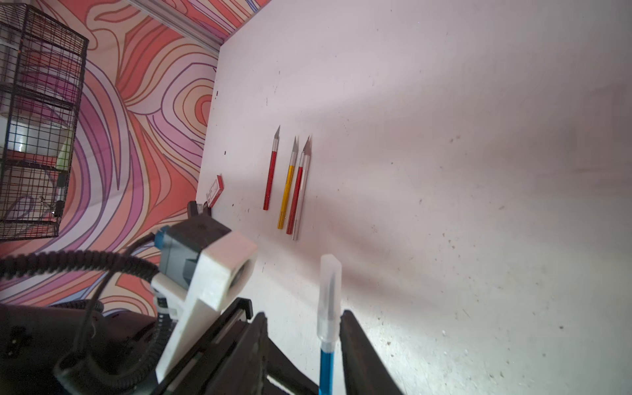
1. how much further does the gripper need to advance to be level with the translucent protective cap located at [328, 284]
Give it in millimeters.
21 millimeters along the approach axis.
2. Estimate the left/right move needed to align the gripper with the translucent protective cap located at [328, 284]. Give it in millimeters.
About 11 millimeters to the right.
